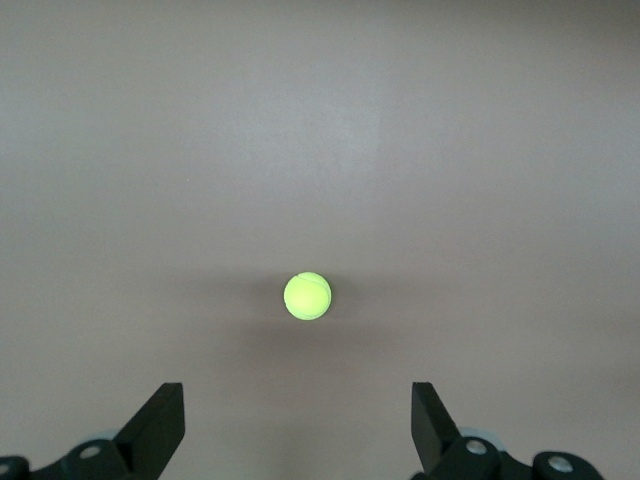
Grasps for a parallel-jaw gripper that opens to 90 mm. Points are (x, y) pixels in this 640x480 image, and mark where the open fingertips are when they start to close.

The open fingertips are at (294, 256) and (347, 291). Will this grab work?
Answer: No

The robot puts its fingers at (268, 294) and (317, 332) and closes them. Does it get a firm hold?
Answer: No

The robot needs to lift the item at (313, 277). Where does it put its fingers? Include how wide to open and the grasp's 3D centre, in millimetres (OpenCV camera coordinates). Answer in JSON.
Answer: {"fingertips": [[278, 290], [338, 297]], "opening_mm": 81, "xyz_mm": [-20, 67, 522]}

